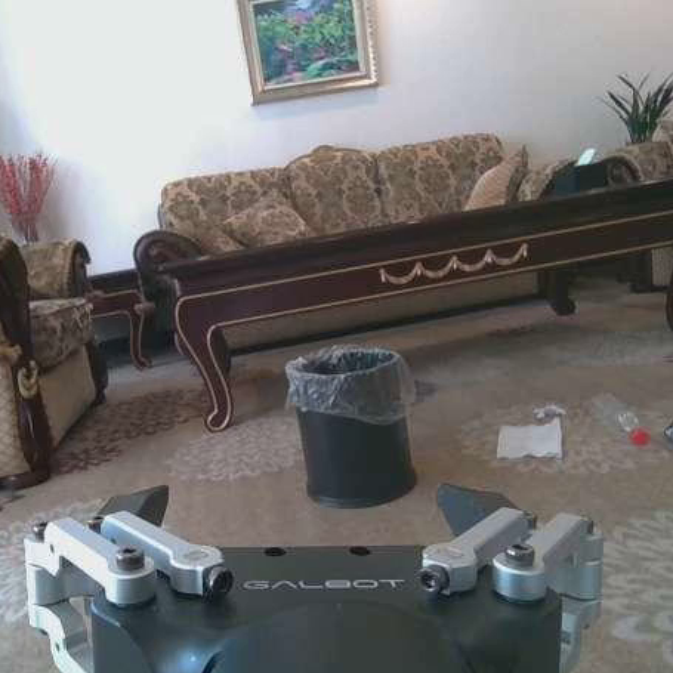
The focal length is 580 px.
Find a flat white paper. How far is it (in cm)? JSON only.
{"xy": [530, 438], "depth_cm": 126.8}
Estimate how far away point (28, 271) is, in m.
2.104
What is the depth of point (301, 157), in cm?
347.3
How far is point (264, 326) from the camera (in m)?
2.768
